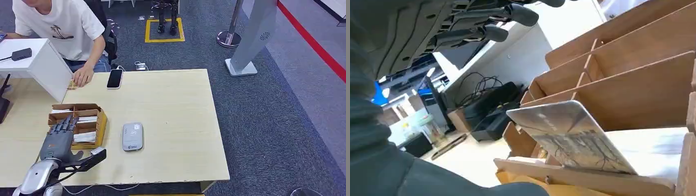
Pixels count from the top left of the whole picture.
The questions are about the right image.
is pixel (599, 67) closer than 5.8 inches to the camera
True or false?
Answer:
false
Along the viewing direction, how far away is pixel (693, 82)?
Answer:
approximately 11.4 centimeters
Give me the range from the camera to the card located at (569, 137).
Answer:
approximately 11.5 centimeters
